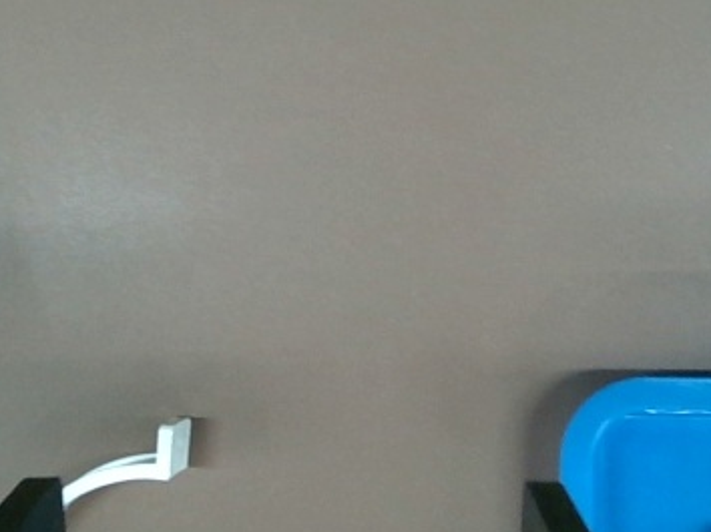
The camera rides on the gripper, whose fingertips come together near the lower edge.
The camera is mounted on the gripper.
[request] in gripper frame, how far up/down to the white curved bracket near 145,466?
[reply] It's 6.7 cm down.
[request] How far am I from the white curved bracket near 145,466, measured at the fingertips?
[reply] 22.3 cm in a straight line.
